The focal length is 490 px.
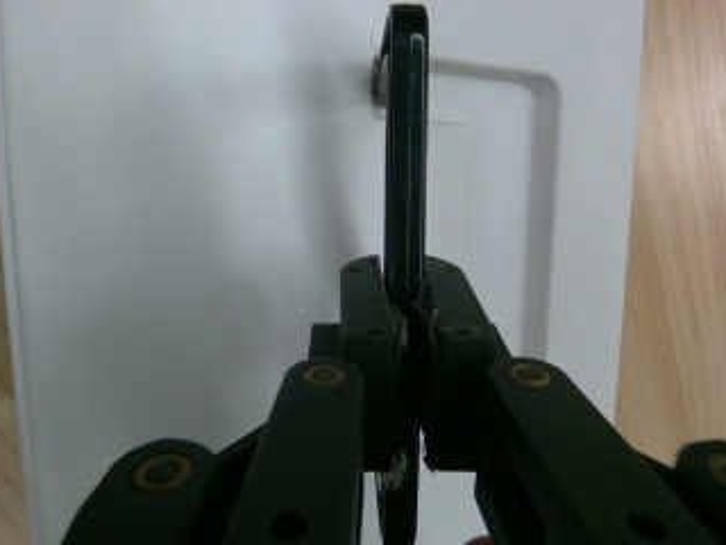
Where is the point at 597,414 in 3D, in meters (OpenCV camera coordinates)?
(0.031, 0.019, 0.064)

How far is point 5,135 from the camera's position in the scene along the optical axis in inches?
5.27

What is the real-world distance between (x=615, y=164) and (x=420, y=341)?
0.14m

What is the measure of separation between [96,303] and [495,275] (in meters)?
0.14

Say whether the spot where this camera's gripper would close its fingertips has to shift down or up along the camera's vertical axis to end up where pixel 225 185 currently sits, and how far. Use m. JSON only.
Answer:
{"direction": "up", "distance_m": 0.034}

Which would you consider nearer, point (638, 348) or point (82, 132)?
point (82, 132)

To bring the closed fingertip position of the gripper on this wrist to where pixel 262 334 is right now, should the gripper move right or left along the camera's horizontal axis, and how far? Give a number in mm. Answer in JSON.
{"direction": "left", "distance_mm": 41}

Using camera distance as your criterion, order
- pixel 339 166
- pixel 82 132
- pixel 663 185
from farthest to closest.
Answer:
pixel 663 185
pixel 339 166
pixel 82 132

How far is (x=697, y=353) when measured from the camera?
0.22m

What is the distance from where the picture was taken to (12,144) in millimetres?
134

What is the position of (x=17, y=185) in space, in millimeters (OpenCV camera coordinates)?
(-97, -25, 137)

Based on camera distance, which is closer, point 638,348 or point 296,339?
point 296,339

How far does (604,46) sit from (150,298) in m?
0.18

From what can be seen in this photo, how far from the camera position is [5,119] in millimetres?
133

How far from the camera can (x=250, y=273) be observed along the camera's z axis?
16.0 centimetres

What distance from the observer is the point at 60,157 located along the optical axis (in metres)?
0.14

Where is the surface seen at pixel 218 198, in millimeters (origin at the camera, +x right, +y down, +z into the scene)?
(-45, -23, 153)

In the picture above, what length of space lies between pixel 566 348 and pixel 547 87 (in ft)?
0.33

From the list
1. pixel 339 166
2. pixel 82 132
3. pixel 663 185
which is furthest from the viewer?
pixel 663 185

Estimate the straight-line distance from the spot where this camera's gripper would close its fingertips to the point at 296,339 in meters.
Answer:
0.07

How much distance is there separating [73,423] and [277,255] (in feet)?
0.27

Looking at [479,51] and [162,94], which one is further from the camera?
[479,51]

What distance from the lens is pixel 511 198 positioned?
0.18m

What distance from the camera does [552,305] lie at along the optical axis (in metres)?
0.19

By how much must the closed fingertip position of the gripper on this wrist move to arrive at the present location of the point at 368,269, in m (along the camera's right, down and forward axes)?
(-0.006, -0.007, 0.001)

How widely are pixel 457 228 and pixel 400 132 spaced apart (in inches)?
3.65

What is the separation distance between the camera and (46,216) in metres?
0.14
